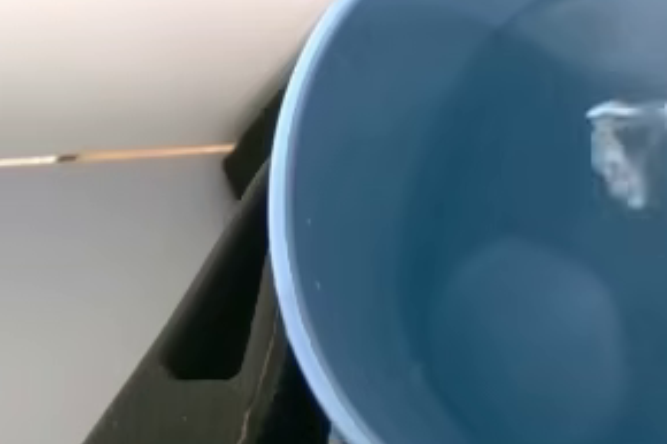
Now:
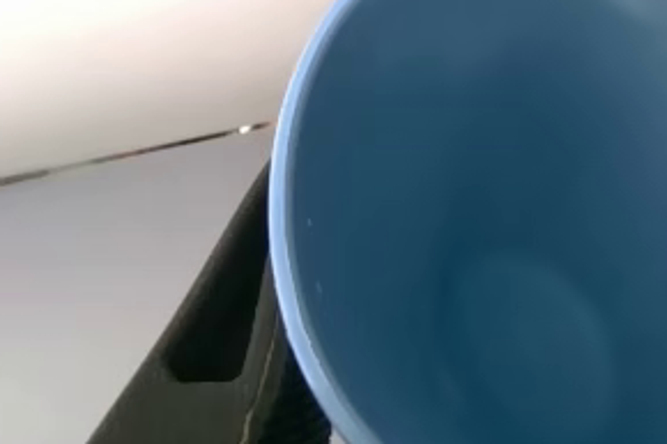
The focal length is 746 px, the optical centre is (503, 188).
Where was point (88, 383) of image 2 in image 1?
out of view
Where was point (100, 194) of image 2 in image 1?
out of view
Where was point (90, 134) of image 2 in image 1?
out of view
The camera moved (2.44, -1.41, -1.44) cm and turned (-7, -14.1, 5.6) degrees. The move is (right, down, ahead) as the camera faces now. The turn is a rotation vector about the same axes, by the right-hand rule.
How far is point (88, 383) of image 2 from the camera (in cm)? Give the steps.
Same point in image 1: out of view, so can't triangulate
Depth by eye ~ 33.6 cm
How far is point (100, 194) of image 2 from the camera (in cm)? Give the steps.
Same point in image 1: out of view, so can't triangulate
Depth by eye ~ 37.4 cm
